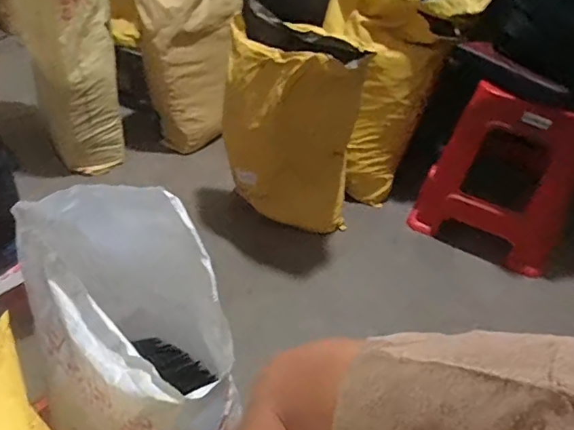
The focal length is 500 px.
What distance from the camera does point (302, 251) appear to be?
5.060ft

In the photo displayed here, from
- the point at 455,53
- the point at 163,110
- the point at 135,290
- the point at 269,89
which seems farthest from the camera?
the point at 163,110

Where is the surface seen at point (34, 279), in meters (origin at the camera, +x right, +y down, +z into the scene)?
(-0.354, 0.091, 0.679)

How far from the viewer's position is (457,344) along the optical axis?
22.7cm

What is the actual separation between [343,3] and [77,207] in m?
1.05

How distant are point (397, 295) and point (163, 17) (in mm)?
1066

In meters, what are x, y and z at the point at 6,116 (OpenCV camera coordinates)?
(-0.903, -0.318, 1.555)

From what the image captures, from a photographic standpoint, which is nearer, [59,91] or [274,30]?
[274,30]

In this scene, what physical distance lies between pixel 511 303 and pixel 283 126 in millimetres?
773

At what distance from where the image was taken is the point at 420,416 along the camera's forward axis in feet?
0.69

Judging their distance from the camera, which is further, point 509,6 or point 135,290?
point 509,6

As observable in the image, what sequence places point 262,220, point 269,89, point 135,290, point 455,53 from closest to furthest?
point 135,290 < point 269,89 < point 455,53 < point 262,220

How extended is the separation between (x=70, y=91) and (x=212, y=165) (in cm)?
51.1

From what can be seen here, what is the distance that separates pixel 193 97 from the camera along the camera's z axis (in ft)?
5.38

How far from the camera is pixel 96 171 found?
5.555 ft

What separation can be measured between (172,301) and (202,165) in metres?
0.91

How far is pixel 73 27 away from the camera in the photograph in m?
1.37

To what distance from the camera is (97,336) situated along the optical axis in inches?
23.27

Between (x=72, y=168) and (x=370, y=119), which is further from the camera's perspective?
(x=72, y=168)

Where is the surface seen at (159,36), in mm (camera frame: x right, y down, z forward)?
(-390, -545, 1516)

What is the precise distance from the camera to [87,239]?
30.56 inches

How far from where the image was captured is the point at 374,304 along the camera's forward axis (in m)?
1.52

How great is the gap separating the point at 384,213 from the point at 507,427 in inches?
54.77
